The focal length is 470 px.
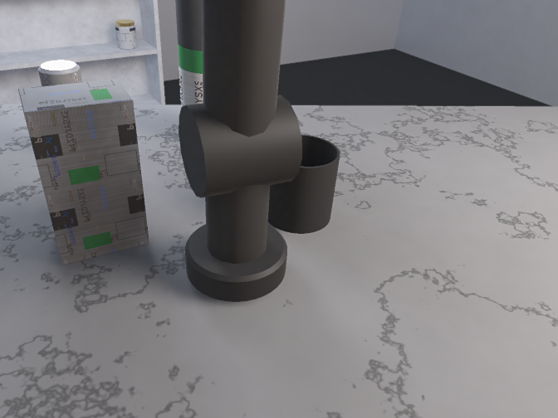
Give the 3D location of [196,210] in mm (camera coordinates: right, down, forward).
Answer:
(-108, 2, 609)

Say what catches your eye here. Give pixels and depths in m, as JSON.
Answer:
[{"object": "mug", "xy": [307, 190], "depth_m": 0.546}, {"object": "box", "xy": [88, 166], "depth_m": 0.461}]

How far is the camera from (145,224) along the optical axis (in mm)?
529

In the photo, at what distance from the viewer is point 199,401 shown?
382 mm

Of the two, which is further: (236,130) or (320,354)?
(320,354)

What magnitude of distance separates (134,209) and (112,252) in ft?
0.20

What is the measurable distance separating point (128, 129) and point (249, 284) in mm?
194

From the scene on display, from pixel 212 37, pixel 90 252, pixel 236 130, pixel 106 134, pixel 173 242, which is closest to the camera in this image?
pixel 212 37

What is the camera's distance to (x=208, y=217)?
1.521 ft

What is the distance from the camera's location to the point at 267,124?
0.40 m

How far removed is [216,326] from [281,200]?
0.18 m

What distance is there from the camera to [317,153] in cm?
60.7

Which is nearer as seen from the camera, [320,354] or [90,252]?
[320,354]

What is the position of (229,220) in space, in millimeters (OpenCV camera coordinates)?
(-47, 11, 444)

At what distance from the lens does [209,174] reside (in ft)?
1.27

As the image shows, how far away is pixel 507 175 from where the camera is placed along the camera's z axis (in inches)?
29.40

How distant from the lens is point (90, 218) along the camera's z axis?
492 millimetres

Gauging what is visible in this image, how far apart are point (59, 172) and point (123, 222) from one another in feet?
0.30
